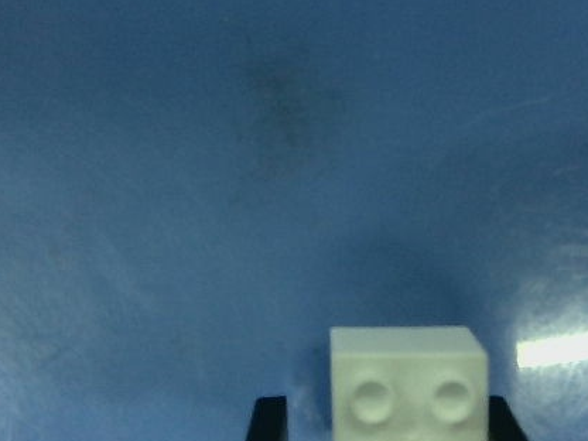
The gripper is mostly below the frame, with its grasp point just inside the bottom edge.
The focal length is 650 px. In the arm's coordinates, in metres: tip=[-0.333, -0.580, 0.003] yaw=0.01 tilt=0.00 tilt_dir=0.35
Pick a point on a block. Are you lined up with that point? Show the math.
Block: pixel (409, 385)
Where the gripper would land: (386, 428)
Error right in the picture ≈ 0.003 m
Error up in the picture ≈ 0.020 m
Picture right, in the arm's axes = (cos(yaw), sin(yaw)) = (cos(0.01), sin(0.01)) = (1.000, 0.010)
Picture up, in the arm's axes = (-sin(yaw), cos(yaw)) = (-0.010, 1.000)
Move = error right × picture right + error up × picture up = 0.003 × (1.000, 0.010) + 0.020 × (-0.010, 1.000) = (0.003, 0.020) m
New position = tip + move = (-0.333, -0.580) + (0.003, 0.020) = (-0.330, -0.560) m
Distance to move = √(0.003² + 0.020²) = 0.02022 m
Lined up (within 0.02 m)? 0.02022 ≥ 0.02, so no
